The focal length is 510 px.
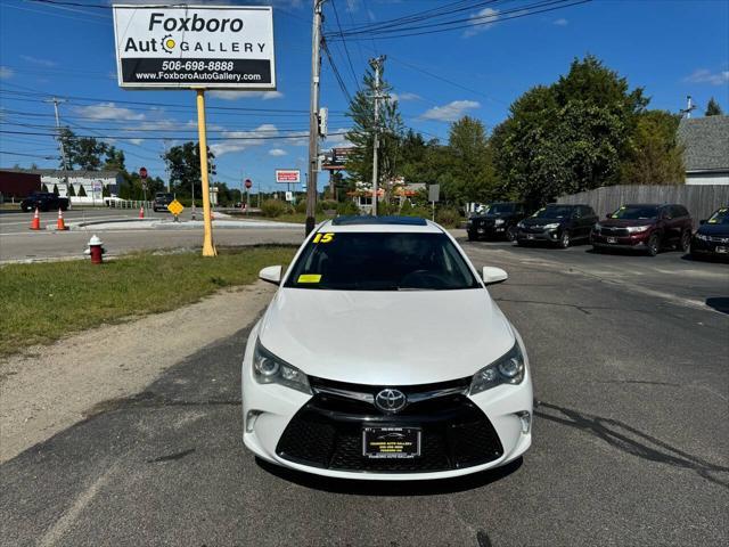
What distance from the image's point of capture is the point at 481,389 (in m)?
2.71

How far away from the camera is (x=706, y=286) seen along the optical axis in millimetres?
10641

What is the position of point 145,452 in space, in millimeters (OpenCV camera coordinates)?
(-1434, 1173, 3354)

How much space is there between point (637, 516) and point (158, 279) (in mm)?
8939

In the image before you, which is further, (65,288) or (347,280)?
(65,288)

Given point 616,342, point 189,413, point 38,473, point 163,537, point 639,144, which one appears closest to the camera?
point 163,537

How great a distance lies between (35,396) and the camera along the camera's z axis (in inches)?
169

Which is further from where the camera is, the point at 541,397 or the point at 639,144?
the point at 639,144

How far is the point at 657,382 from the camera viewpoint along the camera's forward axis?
4.79 metres

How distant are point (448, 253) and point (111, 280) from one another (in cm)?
726

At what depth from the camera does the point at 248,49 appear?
13.7 meters

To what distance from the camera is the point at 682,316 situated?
7.70 metres

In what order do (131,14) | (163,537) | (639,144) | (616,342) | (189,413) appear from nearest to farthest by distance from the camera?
(163,537)
(189,413)
(616,342)
(131,14)
(639,144)

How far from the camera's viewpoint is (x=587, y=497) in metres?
2.90

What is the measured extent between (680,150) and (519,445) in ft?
114

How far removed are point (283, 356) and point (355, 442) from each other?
0.62 metres

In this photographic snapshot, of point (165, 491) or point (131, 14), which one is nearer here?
point (165, 491)

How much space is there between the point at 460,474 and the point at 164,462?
1865mm

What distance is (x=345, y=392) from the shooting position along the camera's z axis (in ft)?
8.54

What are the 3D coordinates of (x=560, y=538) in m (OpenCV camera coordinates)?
(0.98, 1.32, 2.55)

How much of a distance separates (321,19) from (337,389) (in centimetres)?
1725

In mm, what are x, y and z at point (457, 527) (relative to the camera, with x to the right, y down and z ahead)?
(475, 1298, 2627)

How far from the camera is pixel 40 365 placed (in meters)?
5.05
